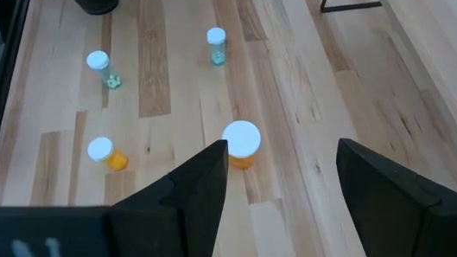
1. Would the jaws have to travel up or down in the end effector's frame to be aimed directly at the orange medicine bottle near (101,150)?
down
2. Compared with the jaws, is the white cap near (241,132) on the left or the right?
left
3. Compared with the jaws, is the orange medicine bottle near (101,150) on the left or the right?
left
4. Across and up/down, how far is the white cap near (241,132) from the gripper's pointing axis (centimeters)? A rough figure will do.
3cm to the left, 9cm down
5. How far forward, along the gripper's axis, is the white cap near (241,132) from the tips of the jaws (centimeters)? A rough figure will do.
about 20cm
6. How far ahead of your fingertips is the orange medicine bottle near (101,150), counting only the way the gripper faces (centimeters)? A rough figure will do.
about 18cm
